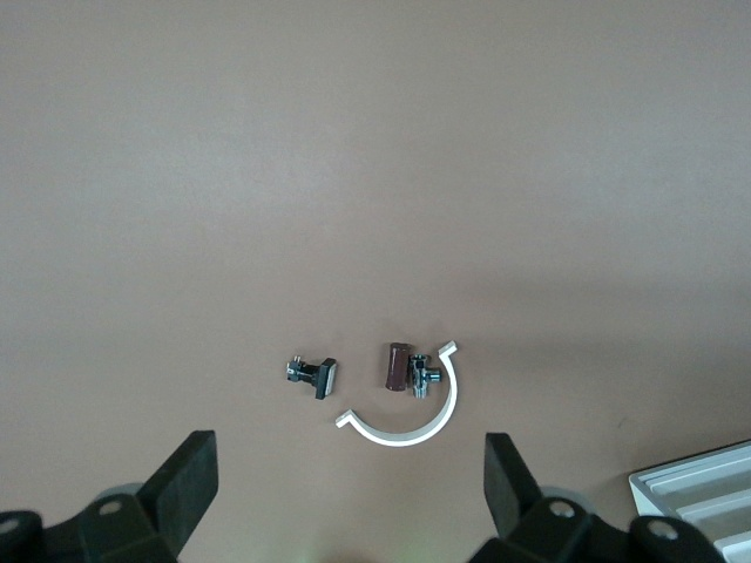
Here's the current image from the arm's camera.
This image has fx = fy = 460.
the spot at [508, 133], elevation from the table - 0.0 centimetres.
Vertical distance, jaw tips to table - 46.0 centimetres.
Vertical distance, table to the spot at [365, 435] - 2.0 centimetres.
